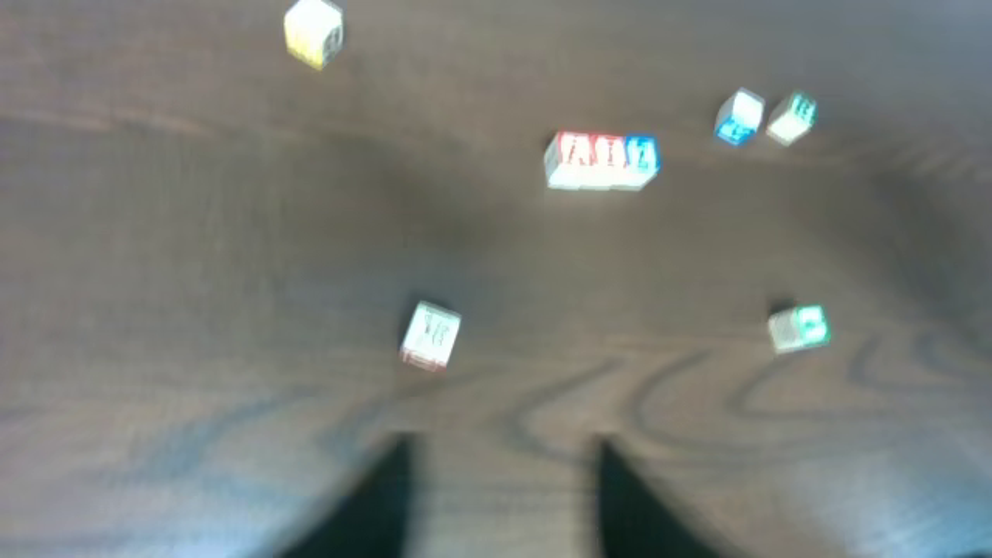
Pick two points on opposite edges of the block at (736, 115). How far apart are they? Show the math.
Actual size: about 3.9 cm
Opposite edges: (721, 108), (759, 127)
Size in the image = sqrt((759 - 721)^2 + (127 - 108)^2) = 42 px
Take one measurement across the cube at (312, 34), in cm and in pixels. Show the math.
Actual size: about 4.1 cm
Opposite edges: (285, 34), (343, 34)
Size in the image = 343 - 285 = 58 px
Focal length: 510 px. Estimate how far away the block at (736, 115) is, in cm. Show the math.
Depth = focal length * actual size / size in the image = 510 * 3.9 / 42 = 47.4 cm
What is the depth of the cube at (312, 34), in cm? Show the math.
Depth = focal length * actual size / size in the image = 510 * 4.1 / 58 = 36.1 cm
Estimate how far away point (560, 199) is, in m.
0.417
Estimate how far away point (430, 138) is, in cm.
39.8
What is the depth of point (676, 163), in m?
0.466
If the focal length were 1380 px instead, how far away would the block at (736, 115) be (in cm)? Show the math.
Depth = focal length * actual size / size in the image = 1380 * 3.9 / 42 = 128.1 cm
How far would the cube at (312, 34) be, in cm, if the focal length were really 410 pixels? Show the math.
Depth = focal length * actual size / size in the image = 410 * 4.1 / 58 = 29.0 cm
